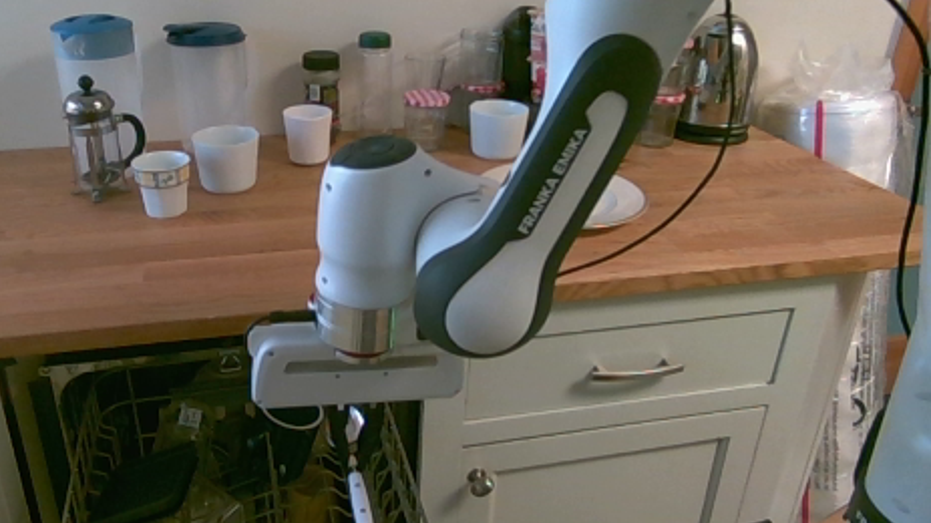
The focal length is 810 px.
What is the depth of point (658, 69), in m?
0.541
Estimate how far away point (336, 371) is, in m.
0.736
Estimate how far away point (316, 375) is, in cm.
73.5
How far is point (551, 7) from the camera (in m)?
0.578
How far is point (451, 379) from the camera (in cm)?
75.8
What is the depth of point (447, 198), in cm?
65.8
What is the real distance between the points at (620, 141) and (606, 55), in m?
0.058
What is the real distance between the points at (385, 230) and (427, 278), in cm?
7.3
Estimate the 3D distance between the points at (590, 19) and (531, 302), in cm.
19.9
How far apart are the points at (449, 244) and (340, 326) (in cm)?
14.4
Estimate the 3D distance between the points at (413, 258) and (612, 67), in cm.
23.3
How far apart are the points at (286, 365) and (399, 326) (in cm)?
11.2
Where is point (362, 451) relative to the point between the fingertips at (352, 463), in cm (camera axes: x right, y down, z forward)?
1.0, -1.8, -2.1
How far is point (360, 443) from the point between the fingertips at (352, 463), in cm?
3.9
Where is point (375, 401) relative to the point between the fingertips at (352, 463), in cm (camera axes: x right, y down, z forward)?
2.1, -7.4, -4.9
